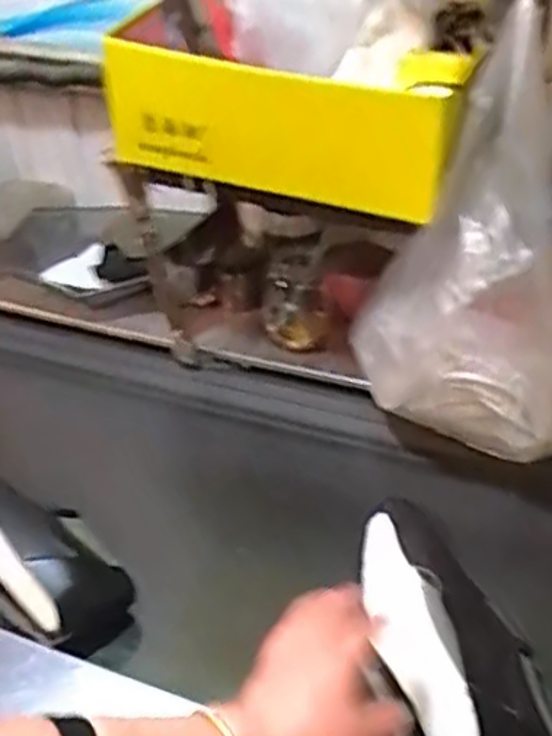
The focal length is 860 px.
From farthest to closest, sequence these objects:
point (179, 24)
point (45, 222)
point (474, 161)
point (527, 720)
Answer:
point (45, 222) > point (179, 24) > point (474, 161) > point (527, 720)

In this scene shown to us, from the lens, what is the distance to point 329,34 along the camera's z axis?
0.86 metres

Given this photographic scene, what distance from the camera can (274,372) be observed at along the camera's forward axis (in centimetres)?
110.2

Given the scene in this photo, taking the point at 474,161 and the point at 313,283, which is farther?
the point at 313,283

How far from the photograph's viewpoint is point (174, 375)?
1.17 metres

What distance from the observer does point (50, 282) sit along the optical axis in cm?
123.5

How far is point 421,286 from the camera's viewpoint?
0.88 meters

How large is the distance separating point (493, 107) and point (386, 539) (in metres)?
0.38

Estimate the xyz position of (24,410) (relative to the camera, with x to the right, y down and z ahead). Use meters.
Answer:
(-0.380, 0.064, 1.295)

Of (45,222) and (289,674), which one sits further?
(45,222)

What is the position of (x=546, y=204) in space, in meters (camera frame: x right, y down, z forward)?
(0.240, -0.143, 0.788)

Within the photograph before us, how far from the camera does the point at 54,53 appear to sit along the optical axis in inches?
49.75

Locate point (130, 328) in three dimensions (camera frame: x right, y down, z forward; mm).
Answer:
(-200, -53, 1190)

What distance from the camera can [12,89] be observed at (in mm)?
1340

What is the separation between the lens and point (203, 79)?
0.82 metres

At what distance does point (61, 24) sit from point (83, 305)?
15.14 inches

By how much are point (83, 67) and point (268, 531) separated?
31.42 inches

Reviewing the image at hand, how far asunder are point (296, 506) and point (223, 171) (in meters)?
0.37

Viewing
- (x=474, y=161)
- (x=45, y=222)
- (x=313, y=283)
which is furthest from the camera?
(x=45, y=222)

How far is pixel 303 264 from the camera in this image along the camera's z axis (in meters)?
1.12

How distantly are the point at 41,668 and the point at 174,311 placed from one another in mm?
650

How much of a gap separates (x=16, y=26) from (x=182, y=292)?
1.491ft

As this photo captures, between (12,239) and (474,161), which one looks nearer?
(474,161)
